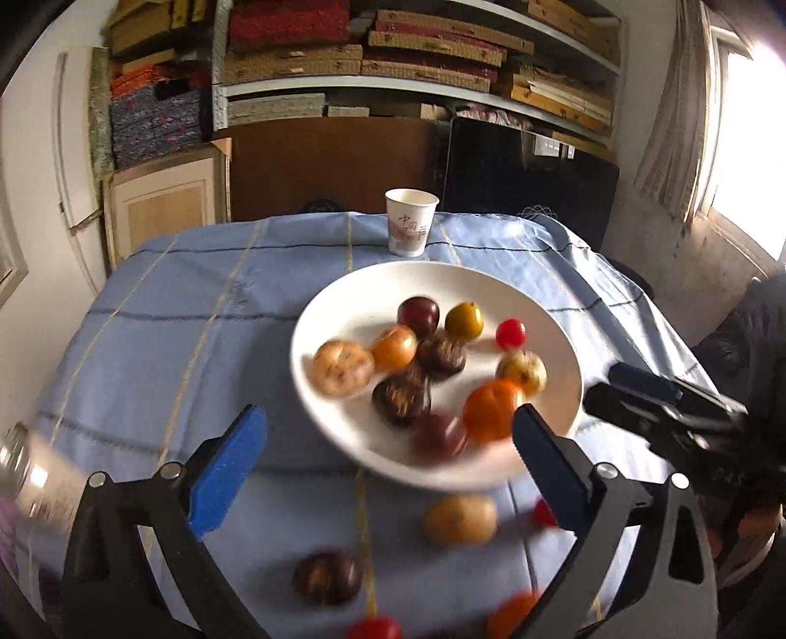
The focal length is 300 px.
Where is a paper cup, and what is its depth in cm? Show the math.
Position in the image: (410, 209)
Edge pixels: (388, 222), (431, 222)
Span in pixels = 431 − 388 = 43 px
Real span ≈ 5.8 cm
Depth = focal length × real span ÷ span in pixels = 300 × 5.8 ÷ 43 = 40.5 cm
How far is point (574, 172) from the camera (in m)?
1.081
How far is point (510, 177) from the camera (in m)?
1.081
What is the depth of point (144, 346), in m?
0.248
